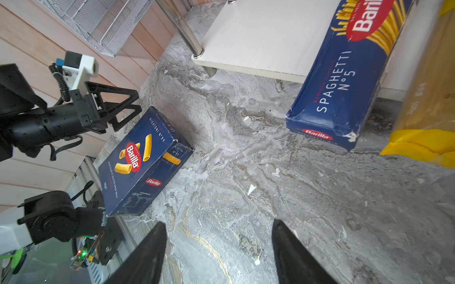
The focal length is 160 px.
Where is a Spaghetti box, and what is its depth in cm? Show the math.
Pixel: (152, 152)
Edge pixels: (105, 207), (174, 127)
Size in the image = √((174 − 105)² + (207 − 127)²) = 106 px
Actual size ≈ 20.7 cm
Distance = focal length × actual size ÷ size in the image = 160 × 20.7 ÷ 106 = 31.2 cm
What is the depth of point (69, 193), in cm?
57.2
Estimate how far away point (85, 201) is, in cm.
46.7
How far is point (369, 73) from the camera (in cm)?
14.8
